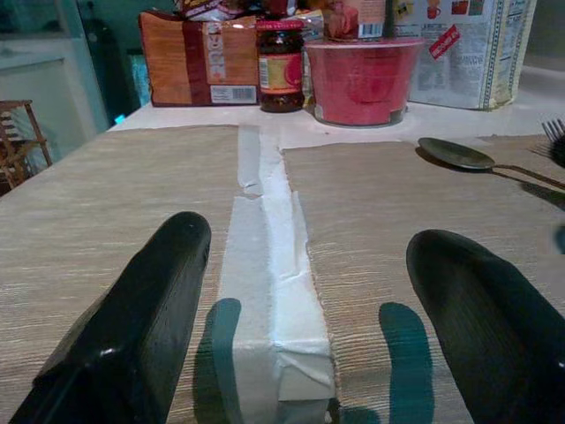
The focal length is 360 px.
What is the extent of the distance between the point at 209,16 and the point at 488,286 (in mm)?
494

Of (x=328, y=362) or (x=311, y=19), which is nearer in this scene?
(x=328, y=362)

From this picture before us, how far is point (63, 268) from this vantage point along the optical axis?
6.86 inches

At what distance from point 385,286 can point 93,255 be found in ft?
0.48

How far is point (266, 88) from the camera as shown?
17.99 inches

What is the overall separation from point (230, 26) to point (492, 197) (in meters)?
0.38

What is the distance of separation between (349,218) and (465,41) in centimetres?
32.2

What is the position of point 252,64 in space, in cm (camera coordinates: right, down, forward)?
(-4.6, -19.8, 48.1)

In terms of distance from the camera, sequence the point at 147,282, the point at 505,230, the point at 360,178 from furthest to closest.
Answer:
1. the point at 360,178
2. the point at 505,230
3. the point at 147,282

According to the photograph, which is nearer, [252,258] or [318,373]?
[318,373]

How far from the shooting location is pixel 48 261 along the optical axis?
179mm

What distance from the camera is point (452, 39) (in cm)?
41.4

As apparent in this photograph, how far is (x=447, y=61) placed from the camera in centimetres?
43.1

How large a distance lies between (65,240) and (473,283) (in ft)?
0.66

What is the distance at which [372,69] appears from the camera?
35.4cm

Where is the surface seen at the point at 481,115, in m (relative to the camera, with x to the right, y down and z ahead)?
(0.227, -0.113, 0.416)

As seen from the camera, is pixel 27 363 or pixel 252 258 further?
pixel 252 258

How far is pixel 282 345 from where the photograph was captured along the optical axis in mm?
133

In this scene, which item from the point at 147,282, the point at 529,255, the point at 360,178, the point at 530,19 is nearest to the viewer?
the point at 147,282

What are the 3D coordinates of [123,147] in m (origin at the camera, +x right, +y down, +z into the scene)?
(-0.159, -0.063, 0.348)

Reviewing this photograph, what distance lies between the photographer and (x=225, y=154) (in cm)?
32.4

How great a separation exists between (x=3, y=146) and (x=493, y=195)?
159.6cm

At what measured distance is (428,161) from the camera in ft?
0.95
